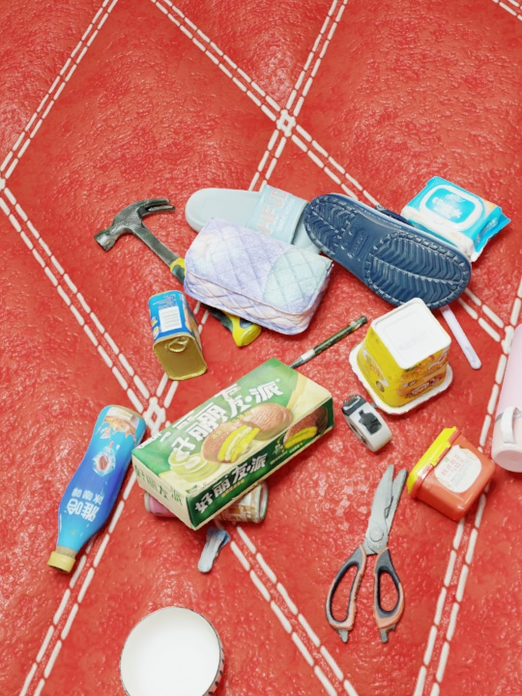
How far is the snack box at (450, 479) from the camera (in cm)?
107.2
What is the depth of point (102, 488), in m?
1.109
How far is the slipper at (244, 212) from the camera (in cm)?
133.0
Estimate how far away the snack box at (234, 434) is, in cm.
110.3
